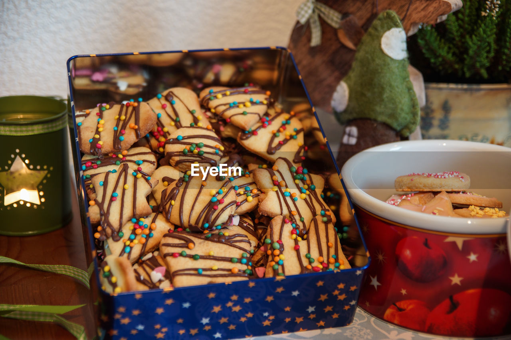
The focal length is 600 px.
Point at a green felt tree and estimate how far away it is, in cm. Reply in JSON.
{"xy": [379, 80], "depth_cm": 49.5}
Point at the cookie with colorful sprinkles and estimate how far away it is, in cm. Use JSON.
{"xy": [206, 257], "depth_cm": 38.3}
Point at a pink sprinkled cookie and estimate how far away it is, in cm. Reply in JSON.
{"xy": [433, 181], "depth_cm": 42.4}
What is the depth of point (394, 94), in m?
0.494
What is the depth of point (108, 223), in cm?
39.2
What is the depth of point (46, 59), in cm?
55.7
